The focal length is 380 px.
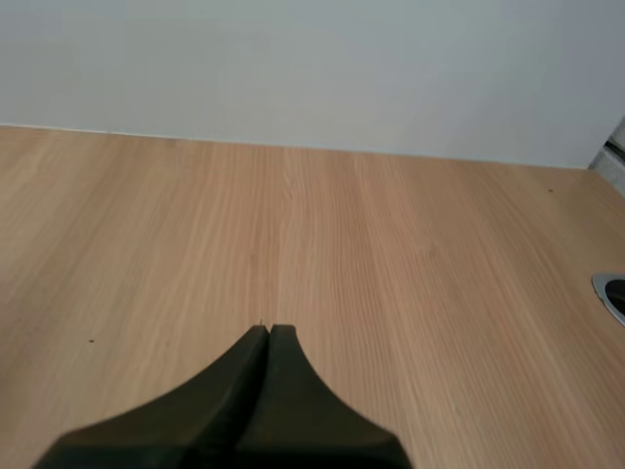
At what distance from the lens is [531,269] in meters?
0.350

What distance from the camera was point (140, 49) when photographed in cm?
37.1

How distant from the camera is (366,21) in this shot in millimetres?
364

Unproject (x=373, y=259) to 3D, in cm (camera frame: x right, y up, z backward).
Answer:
(5.2, -1.9, -33.6)

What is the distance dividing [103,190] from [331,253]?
0.747 ft

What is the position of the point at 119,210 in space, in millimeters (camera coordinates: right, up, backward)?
(-178, 25, -344)

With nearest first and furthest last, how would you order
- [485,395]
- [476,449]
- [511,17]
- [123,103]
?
[476,449] → [485,395] → [511,17] → [123,103]

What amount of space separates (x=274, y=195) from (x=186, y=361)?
0.620 ft

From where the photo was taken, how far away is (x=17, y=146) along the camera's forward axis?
39.7 centimetres

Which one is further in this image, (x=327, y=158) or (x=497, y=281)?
(x=327, y=158)

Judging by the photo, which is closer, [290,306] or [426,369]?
[426,369]

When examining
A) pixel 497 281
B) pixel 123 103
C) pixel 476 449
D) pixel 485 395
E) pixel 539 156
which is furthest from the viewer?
pixel 539 156

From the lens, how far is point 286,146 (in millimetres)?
455

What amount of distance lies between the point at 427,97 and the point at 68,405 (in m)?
0.423

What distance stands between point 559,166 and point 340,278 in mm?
378

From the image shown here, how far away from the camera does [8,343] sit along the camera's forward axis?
24.4cm

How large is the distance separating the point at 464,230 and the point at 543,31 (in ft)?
0.712

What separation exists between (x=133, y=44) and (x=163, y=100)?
0.194 ft

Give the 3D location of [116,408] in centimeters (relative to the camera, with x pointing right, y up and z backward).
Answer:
(-11.8, -10.1, -22.3)

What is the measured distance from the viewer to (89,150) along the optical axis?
1.326ft

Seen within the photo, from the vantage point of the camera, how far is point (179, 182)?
38.3 centimetres

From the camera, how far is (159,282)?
0.292m

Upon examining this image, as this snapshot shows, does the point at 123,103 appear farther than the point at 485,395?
Yes
